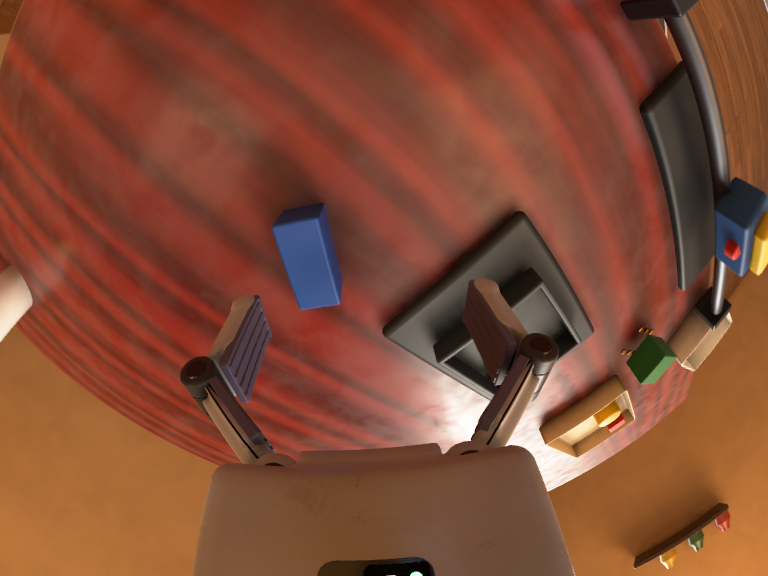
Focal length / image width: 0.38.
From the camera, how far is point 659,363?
22.8 cm

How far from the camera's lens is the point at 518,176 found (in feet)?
0.552

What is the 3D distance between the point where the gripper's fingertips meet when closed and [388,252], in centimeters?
6.9

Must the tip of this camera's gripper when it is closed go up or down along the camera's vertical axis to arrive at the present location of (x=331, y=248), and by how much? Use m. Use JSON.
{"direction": "up", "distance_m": 0.034}

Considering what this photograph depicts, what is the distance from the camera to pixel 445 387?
0.940 ft

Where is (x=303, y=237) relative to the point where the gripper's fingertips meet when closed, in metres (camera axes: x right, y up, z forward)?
(-0.035, 0.037, 0.019)

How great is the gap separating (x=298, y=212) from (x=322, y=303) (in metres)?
0.058

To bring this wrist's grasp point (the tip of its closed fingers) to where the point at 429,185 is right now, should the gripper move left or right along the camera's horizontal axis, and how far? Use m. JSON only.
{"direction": "right", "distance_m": 0.037}

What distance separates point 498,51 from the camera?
122 millimetres

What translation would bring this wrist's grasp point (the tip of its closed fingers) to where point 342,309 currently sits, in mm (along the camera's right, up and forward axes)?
(-23, -7, 84)

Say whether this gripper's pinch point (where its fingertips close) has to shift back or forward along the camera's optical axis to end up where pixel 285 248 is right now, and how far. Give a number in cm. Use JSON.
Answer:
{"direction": "forward", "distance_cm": 2.2}

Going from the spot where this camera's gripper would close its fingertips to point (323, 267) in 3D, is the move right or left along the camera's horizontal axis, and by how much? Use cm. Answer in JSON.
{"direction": "left", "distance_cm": 2.6}

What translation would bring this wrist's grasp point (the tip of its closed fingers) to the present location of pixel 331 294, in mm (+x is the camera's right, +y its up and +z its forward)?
(-23, 5, 42)

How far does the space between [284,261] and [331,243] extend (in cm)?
3.3

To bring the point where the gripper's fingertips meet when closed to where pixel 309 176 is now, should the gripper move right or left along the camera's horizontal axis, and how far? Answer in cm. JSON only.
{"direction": "left", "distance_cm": 3.6}

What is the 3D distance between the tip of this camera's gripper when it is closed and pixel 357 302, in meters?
0.082

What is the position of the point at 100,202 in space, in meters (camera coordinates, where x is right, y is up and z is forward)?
(-0.226, 0.068, 0.147)

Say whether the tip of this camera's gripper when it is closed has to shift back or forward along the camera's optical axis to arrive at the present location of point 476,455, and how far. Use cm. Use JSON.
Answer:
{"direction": "back", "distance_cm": 8.5}

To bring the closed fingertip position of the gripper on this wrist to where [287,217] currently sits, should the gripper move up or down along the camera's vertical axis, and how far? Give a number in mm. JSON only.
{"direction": "up", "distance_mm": 49}
